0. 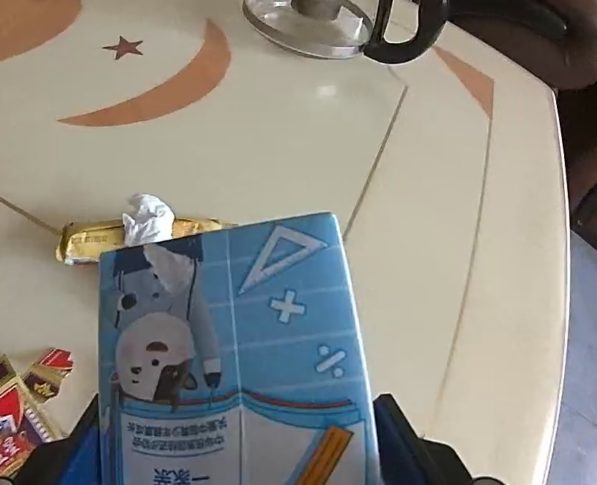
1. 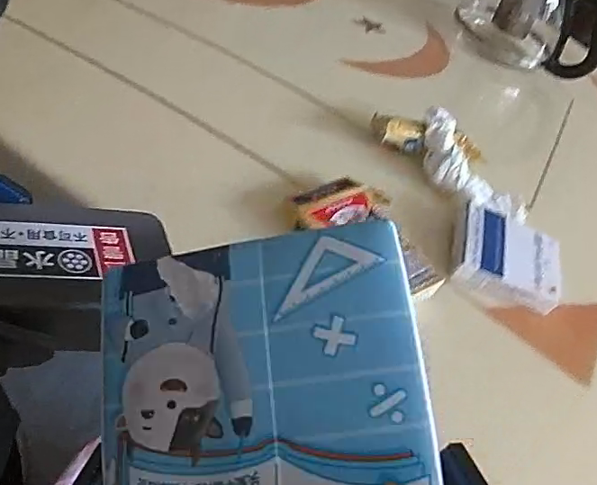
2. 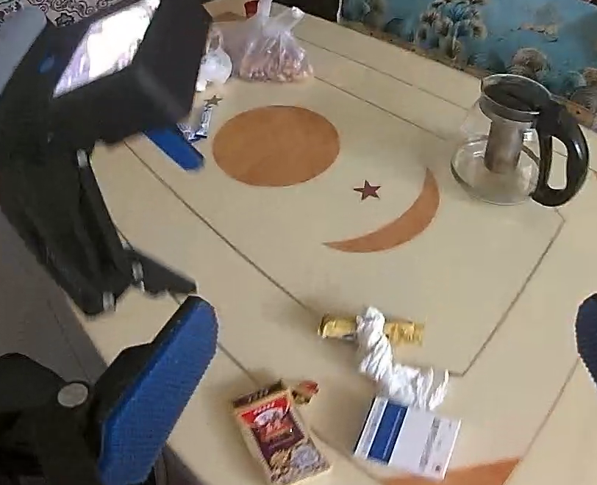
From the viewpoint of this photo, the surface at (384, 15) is 126.6 cm away.
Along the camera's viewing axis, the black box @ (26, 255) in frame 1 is 16.5 cm out.
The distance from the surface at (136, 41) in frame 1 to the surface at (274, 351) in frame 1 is 46.3 cm.
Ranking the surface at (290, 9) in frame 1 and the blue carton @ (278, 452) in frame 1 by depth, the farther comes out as the surface at (290, 9) in frame 1.
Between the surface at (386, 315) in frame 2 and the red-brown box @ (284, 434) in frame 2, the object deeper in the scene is the surface at (386, 315) in frame 2.
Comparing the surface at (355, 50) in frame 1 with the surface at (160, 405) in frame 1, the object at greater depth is the surface at (355, 50) in frame 1.
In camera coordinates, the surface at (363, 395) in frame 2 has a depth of 43.4 cm.
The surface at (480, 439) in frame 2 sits 38.6 cm from the camera.
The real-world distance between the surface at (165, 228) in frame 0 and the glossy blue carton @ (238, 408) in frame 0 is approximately 16.3 cm.
